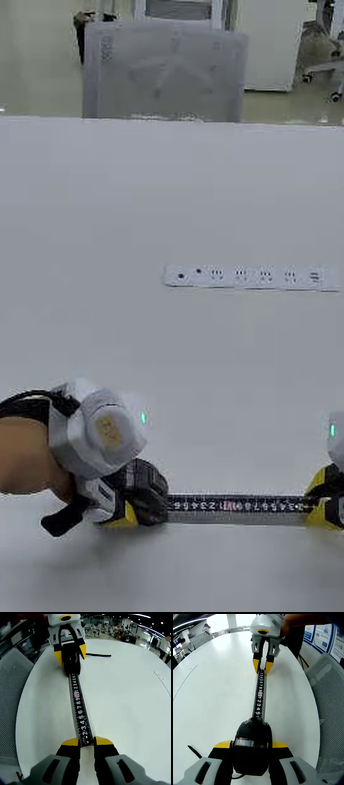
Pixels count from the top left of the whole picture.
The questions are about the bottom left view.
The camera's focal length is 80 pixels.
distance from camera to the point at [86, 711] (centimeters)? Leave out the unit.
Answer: 14.4
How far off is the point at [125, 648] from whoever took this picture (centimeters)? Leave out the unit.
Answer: 36.5
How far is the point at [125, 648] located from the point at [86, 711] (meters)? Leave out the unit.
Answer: 0.501
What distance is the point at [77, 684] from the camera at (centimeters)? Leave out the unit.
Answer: 17.7
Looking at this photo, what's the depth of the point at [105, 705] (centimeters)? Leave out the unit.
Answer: 15.9
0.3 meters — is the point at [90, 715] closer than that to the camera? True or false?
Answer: True
